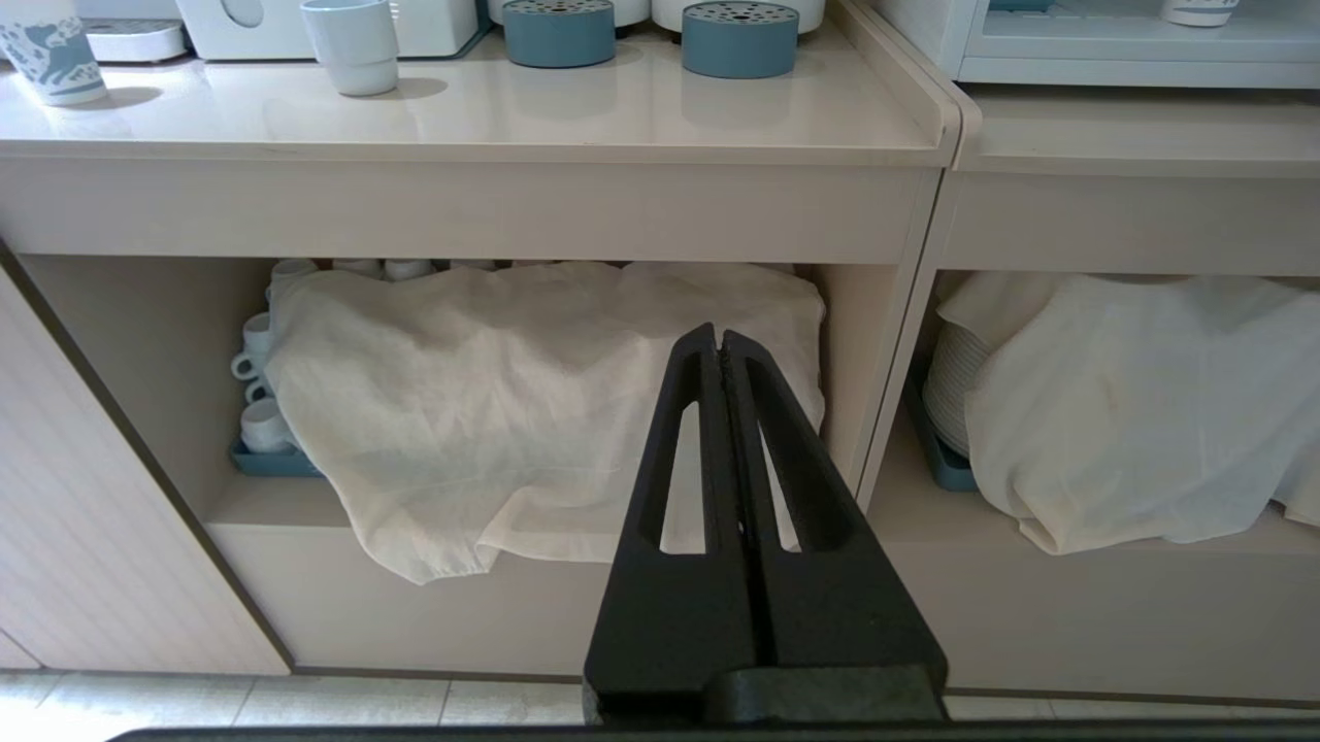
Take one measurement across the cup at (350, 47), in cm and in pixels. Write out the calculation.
Actual span ≈ 7.1 cm
Opposite edges: (314, 47), (397, 47)
Span in the image = 397 - 314 = 83 px
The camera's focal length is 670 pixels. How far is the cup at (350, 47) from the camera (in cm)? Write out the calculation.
Distance from the camera = focal length · actual span / span in the image = 670 · 7.1 / 83 = 57.3 cm
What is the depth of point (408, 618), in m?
0.99
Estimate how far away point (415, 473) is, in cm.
87.3
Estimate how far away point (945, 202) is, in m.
0.55
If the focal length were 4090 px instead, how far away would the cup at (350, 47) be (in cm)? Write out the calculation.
Distance from the camera = focal length · actual span / span in the image = 4090 · 7.1 / 83 = 349.9 cm
